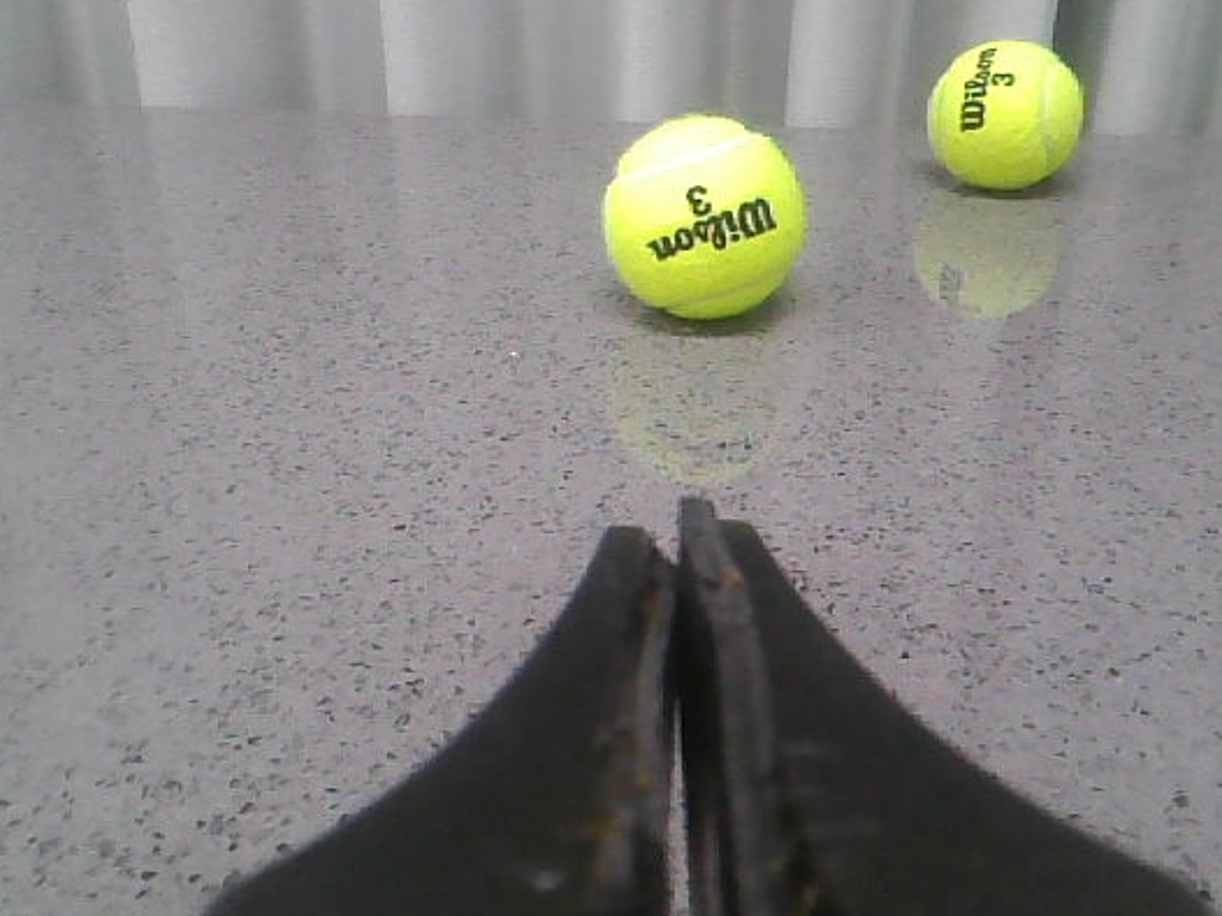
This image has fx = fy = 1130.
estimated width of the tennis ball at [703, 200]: 7 centimeters
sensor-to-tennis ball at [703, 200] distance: 36 centimeters
